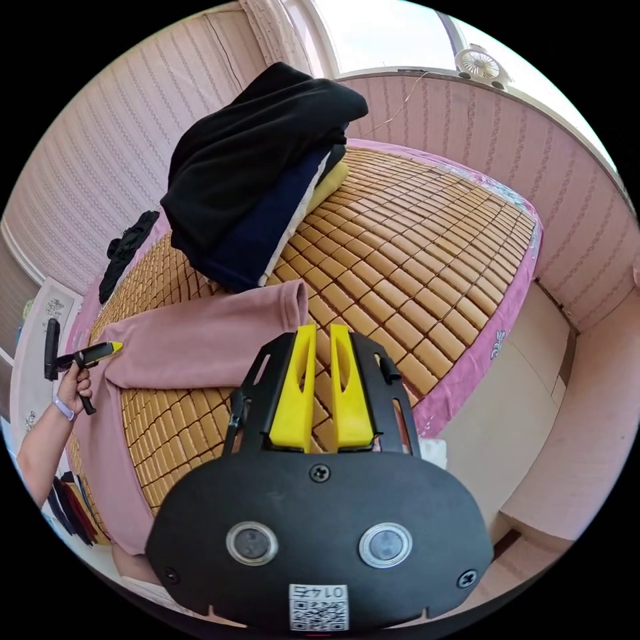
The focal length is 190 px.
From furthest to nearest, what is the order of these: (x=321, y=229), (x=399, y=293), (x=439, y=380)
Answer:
1. (x=321, y=229)
2. (x=399, y=293)
3. (x=439, y=380)

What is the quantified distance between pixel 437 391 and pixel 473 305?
0.101m

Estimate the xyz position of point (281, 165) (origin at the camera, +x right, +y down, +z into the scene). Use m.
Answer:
(-0.045, -0.185, 0.166)

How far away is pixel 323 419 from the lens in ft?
0.507

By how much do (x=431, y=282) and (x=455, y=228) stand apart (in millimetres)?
123

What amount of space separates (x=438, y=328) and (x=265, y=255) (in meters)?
0.210

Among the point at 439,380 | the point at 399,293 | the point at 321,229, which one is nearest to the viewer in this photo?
the point at 439,380

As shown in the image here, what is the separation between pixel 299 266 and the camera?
0.789 ft

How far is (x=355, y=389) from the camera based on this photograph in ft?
0.248

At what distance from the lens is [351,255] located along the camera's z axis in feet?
0.748

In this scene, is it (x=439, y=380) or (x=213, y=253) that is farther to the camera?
(x=213, y=253)

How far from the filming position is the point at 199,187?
0.153m

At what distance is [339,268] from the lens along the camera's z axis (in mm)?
223

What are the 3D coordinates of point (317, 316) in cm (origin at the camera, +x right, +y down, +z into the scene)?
(-0.4, -1.1, 20.1)

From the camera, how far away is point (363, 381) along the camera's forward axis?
0.079 meters

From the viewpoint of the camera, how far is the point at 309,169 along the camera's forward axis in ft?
0.620

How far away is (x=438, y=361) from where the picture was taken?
0.151 metres

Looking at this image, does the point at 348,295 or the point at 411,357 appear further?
the point at 348,295

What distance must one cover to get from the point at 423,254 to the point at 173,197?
310 millimetres

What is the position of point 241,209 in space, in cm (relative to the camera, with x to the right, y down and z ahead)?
(-9.2, -13.6, 18.2)

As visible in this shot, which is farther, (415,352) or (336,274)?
(336,274)

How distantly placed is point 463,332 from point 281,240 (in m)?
0.230

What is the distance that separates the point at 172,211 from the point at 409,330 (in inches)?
11.33
